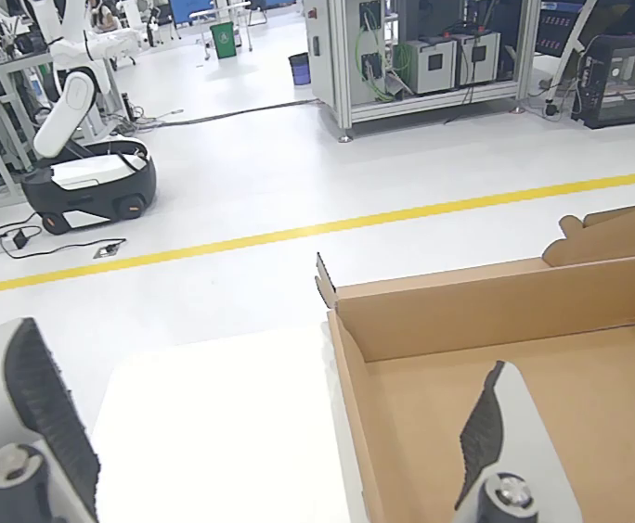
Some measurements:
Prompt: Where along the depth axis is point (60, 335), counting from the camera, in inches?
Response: Its depth is about 65.2 inches.

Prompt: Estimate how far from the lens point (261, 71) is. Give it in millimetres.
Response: The camera is 4923 millimetres from point (261, 71).

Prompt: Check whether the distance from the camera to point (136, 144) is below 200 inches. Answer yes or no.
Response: yes

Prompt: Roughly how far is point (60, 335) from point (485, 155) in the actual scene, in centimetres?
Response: Close to 232.4 centimetres.

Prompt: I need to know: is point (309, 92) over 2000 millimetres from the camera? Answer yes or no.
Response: yes

